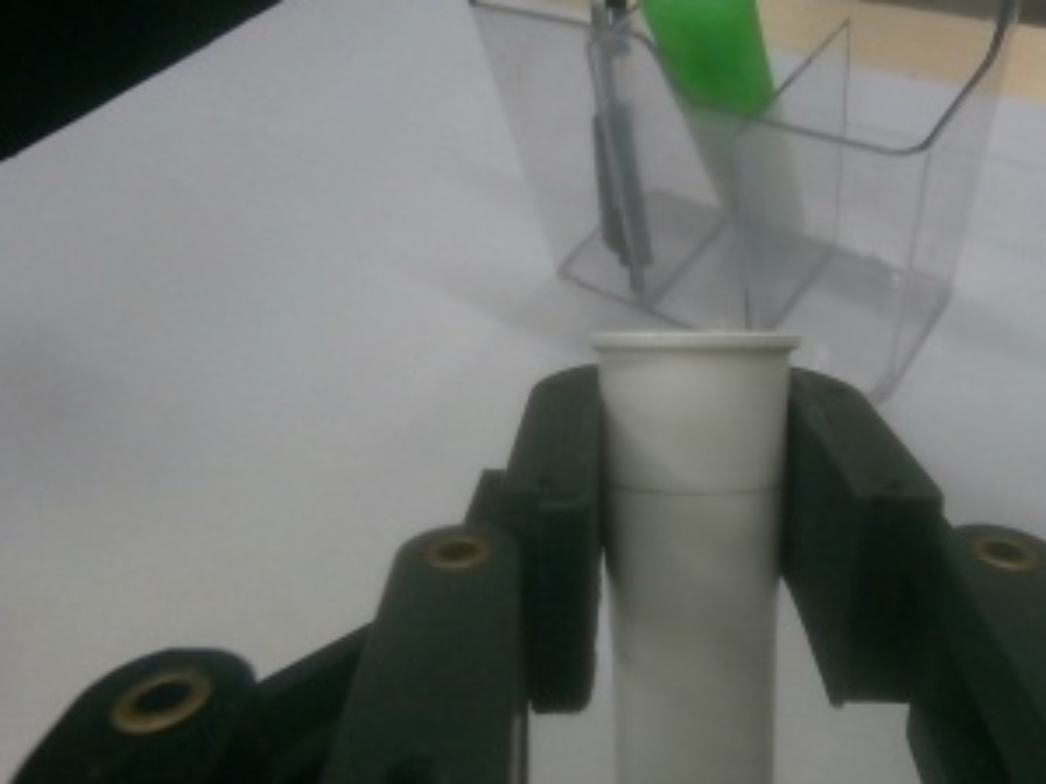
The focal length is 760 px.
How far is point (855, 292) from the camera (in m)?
0.198
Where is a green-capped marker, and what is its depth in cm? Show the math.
Pixel: (711, 43)
Opposite edges: (659, 49), (762, 26)
Span in the image = √((762 − 659)² + (49 − 26)²) = 106 px
Actual span ≈ 2.3 cm
Distance from the camera = focal length × actual span / span in the image = 760 × 2.3 / 106 = 16.5 cm
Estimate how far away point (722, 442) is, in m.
0.078
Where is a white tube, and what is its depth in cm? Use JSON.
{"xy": [694, 484], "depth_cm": 7.7}
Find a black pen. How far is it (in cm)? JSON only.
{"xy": [617, 152], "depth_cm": 21.1}
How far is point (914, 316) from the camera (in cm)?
21.2
